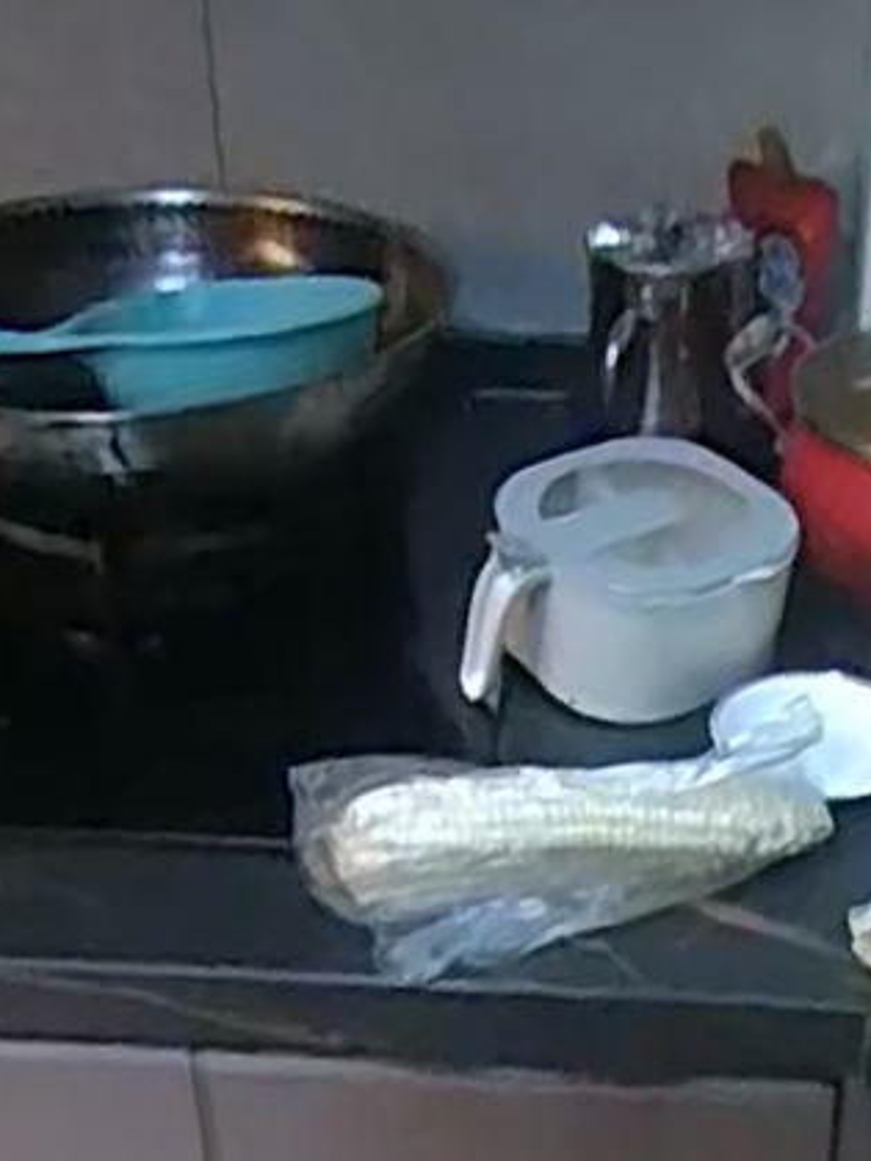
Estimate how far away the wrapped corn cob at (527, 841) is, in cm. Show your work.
Opposite edges: (301, 875), (829, 810)
Real size ≈ 22.3 cm
Apparent size = √((829 − 301)² + (875 − 810)²) = 532 px
Focal length ≈ 1860 px
Distance from the camera = focal length × real size / apparent size = 1860 × 22.3 / 532 = 78.0 cm
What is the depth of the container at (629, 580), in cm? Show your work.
Opposite edges: (475, 580), (791, 580)
Real size ≈ 16.0 cm
Apparent size = 791 − 475 = 316 px
Distance from the camera = focal length × real size / apparent size = 1860 × 16.0 / 316 = 94.2 cm
